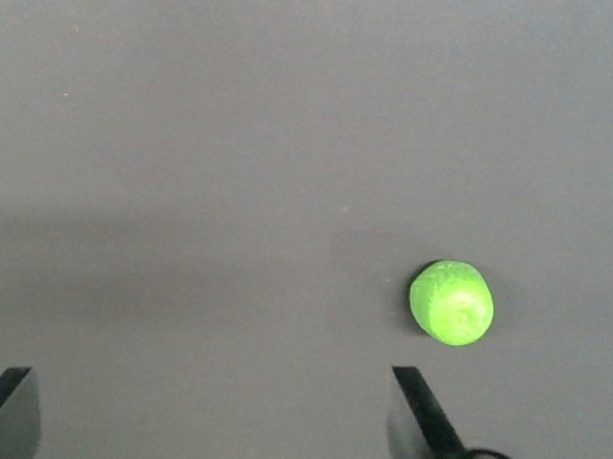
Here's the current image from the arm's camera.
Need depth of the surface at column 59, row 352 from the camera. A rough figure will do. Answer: Roughly 60 centimeters.
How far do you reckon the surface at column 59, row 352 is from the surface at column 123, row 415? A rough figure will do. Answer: About 10 centimeters apart.
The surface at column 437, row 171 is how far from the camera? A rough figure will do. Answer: 59 centimeters or so.
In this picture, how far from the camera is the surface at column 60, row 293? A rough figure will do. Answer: It's 58 centimeters away.
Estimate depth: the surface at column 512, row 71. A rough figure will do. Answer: It's 56 centimeters away.
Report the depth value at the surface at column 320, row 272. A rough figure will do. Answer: Its depth is about 60 centimeters.
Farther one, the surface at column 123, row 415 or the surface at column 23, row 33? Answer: The surface at column 123, row 415 is the more distant one.
